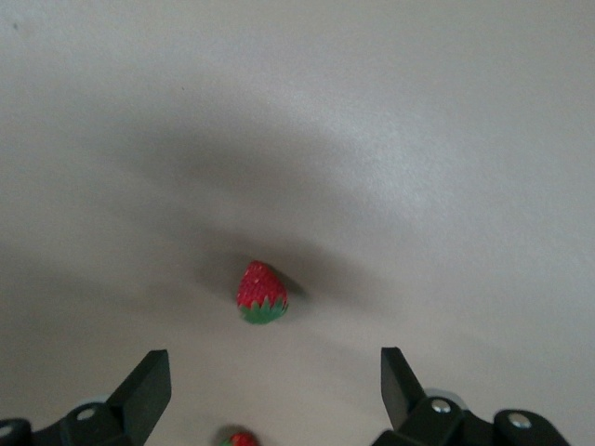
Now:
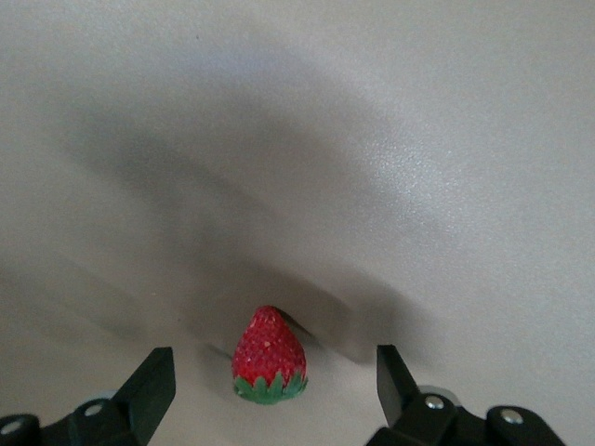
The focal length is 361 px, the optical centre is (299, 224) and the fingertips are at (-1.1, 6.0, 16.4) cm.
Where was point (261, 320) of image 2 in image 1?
[252, 268]
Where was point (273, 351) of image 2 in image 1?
[261, 285]
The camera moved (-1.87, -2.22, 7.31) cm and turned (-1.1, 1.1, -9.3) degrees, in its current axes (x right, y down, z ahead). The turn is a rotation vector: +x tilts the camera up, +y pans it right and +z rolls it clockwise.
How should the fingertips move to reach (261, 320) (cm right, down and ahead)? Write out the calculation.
Match in image 1: (252, 268)
Lens distortion: small
With the camera's turn undone = (252, 268) rotated by (1.1, -1.1, 9.3) degrees = (239, 252)
Shift in y = 252 - 320 = -68 px
Pixels from centre = 252 - 224 = 28 px
Depth = (focal length * move down - pixels from centre * move ahead) / shift = (361 * (-2.22) - 28 * 7.31) / (-68) = (-801.42 - 204.68) / (-68) = -1006.1 / (-68) = 14.8 cm
Right of the camera = (x - centre x) * depth / focal length = (261 - 299) * 14.8 / 361 = -1.6 cm
Down from the camera = (y - centre y) * depth / focal length = (320 - 224) * 14.8 / 361 = 3.9 cm
From the fingertips = (right, down, depth) - fingertips = (-1.6, 3.9, 14.8) - (-1.1, 6.0, 16.4) = (-0.5, -2.1, -1.6) cm
If I closed now, would that point be between the fingertips? no
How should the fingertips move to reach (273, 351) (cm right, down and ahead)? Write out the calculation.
Match in image 1: (261, 285)
Lens distortion: small
With the camera's turn undone = (261, 285) rotated by (1.1, -1.1, 9.3) degrees = (245, 271)
Shift in y = 271 - 351 = -80 px
Pixels from centre = 271 - 224 = 47 px
Depth = (focal length * move down - pixels from centre * move ahead) / shift = (361 * (-2.22) - 47 * 7.31) / (-80) = (-801.42 - 343.57) / (-80) = -1144.99 / (-80) = 14.3 cm
Right of the camera = (x - centre x) * depth / focal length = (273 - 299) * 14.3 / 361 = -1.0 cm
Down from the camera = (y - centre y) * depth / focal length = (351 - 224) * 14.3 / 361 = 5.0 cm
From the fingertips = (right, down, depth) - fingertips = (-1.0, 5.0, 14.3) - (-1.1, 6.0, 16.4) = (0.1, -1.0, -2.1) cm
If I closed now, would that point be between the fingertips? maybe
